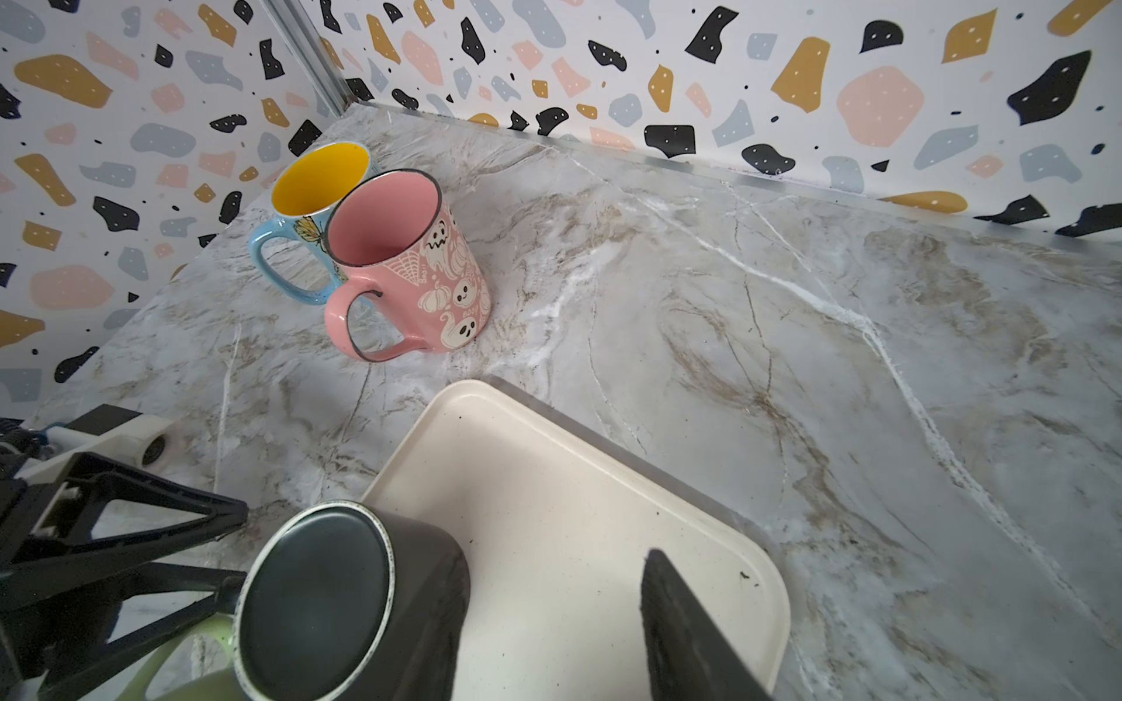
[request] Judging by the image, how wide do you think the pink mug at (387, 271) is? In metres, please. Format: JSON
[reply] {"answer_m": 0.10}
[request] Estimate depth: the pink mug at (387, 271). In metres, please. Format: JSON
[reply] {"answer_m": 0.26}
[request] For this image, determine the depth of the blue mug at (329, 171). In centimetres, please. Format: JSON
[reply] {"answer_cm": 34}
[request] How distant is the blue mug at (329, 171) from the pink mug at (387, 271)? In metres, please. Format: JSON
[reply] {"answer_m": 0.16}
